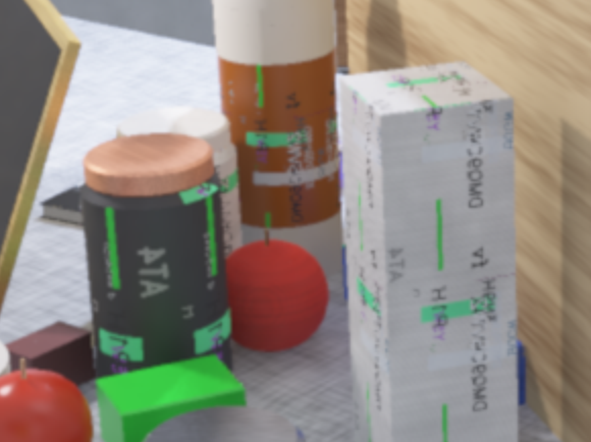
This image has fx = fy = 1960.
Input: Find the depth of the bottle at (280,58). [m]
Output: 1.229 metres.
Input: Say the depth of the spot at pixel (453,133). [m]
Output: Approximately 0.944 metres.
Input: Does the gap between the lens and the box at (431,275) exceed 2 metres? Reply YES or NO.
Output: NO
